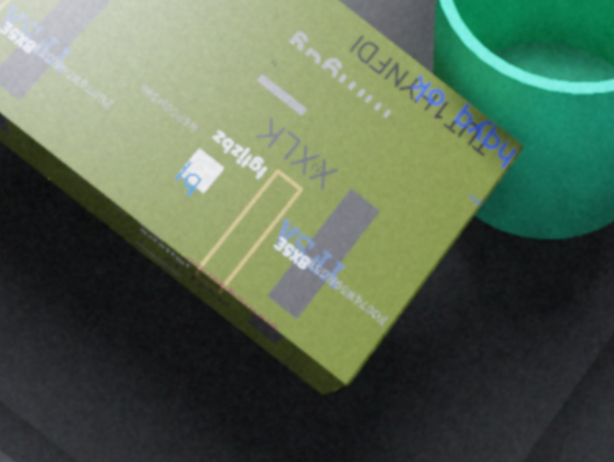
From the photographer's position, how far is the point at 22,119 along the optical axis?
0.334m

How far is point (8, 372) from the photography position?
17.21 inches

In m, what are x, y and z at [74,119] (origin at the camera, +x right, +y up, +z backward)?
(-0.062, 0.030, -0.337)

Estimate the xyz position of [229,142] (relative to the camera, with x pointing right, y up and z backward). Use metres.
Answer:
(-0.021, 0.024, -0.342)

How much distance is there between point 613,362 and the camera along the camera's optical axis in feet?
1.419

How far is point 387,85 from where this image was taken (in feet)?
1.156

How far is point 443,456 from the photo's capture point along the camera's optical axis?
0.447 m

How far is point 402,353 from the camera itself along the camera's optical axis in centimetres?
45.1

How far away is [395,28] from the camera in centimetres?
44.3

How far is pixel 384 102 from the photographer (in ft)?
1.152

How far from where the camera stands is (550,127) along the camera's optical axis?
1.140 feet
